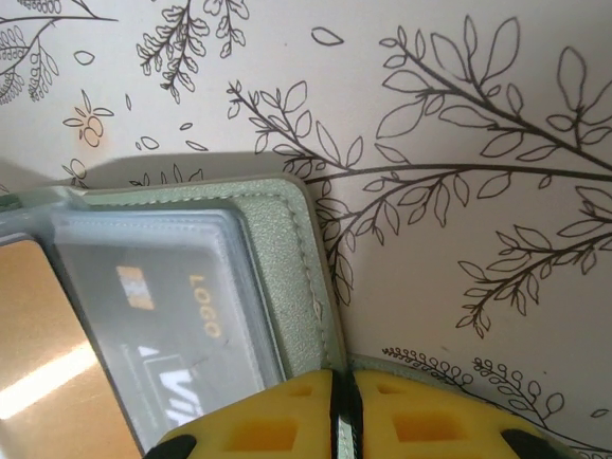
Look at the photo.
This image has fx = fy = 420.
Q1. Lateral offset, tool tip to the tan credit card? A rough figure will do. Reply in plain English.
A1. It comes to 0.09 m to the left.

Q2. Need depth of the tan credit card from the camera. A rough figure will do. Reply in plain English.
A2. 0.12 m, roughly.

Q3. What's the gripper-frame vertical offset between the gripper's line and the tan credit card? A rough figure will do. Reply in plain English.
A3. 0.03 m down in the tool frame.

